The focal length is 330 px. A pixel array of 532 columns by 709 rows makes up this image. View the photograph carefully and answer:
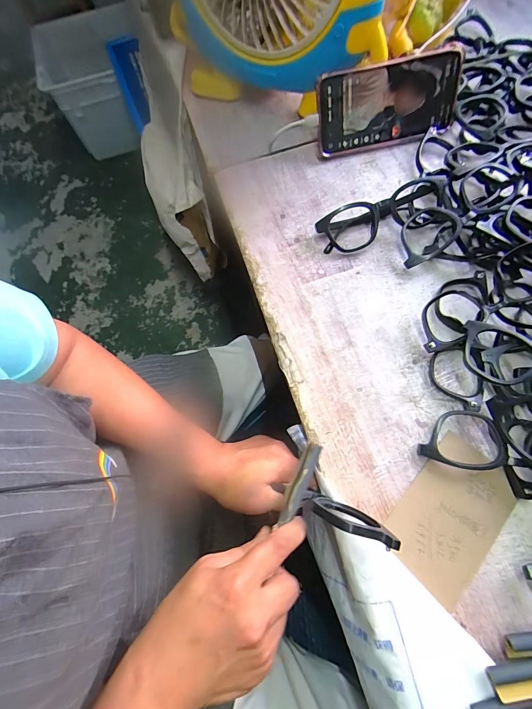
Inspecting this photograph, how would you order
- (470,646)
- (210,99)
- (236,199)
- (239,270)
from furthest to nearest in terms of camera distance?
1. (239,270)
2. (210,99)
3. (236,199)
4. (470,646)

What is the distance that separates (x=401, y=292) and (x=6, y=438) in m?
0.343

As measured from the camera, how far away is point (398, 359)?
31.7cm

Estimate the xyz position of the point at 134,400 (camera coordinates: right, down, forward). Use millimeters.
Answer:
(-126, 45, 314)

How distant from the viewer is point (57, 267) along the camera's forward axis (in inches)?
50.08

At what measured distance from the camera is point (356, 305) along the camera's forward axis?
13.31 inches

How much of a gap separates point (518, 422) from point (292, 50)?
0.454 m

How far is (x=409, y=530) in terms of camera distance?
0.269 m

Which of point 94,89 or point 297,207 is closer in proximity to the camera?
point 297,207

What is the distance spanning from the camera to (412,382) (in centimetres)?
30.8

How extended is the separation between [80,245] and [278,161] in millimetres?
1182

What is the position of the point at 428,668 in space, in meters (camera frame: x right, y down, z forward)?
(0.116, 0.225, 0.234)

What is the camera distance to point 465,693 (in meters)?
0.227

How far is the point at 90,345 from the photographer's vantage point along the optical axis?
0.316 m

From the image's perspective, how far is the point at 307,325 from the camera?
13.14 inches

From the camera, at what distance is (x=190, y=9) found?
352 mm

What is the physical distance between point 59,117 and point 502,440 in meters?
2.087

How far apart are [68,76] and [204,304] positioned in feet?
3.189

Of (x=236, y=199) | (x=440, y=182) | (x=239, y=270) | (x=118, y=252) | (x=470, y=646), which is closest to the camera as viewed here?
(x=470, y=646)

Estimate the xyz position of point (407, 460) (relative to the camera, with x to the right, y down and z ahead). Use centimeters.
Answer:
(12.4, 9.3, 28.6)

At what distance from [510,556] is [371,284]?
0.861 feet

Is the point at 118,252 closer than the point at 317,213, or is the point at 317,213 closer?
the point at 317,213

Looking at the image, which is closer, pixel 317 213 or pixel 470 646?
pixel 470 646
